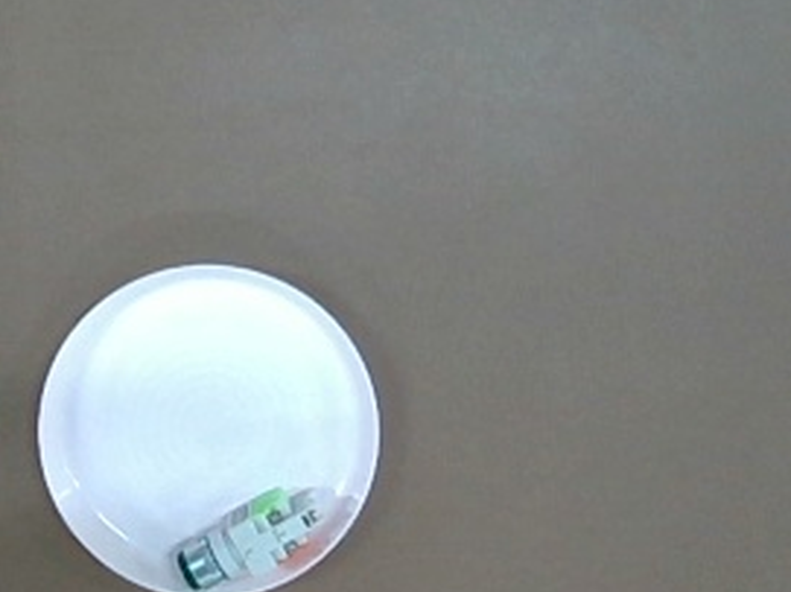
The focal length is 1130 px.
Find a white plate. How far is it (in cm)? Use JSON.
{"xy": [208, 389], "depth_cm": 62.1}
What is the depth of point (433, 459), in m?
0.629
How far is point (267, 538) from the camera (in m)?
0.595
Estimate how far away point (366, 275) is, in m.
0.620
